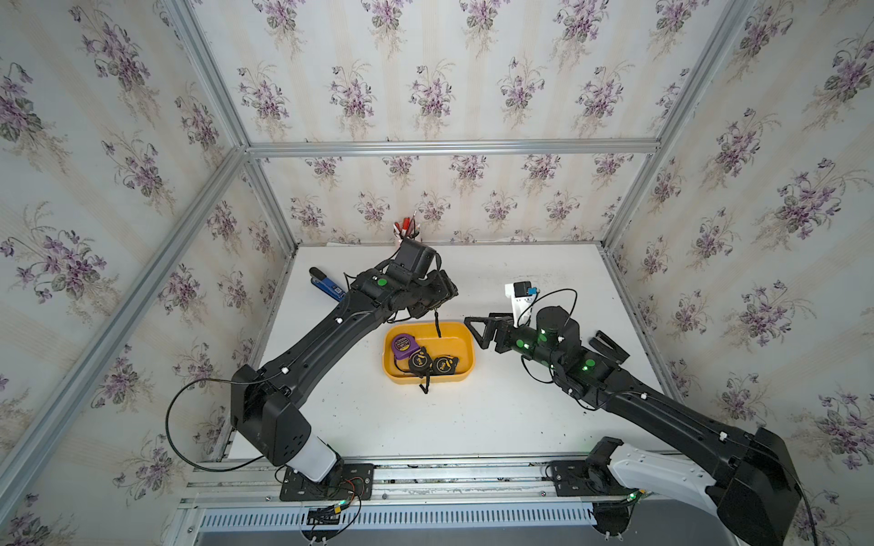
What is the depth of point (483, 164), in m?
1.046
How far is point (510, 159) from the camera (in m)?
1.035
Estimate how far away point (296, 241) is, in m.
1.245
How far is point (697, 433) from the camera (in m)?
0.449
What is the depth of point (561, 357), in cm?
59.8
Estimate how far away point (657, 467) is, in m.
0.558
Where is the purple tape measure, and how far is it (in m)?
(402, 344), 0.934 m
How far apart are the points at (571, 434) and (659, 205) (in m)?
0.724
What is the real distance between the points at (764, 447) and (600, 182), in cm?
86.2
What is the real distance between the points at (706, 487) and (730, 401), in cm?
42.6
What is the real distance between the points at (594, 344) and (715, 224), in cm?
42.3
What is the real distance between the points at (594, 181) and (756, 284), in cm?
52.7
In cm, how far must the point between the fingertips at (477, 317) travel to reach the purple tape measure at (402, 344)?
28.2
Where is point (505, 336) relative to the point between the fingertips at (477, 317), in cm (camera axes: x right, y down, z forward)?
4.4, 2.4, -9.6
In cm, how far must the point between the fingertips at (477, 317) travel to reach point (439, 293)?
12.1
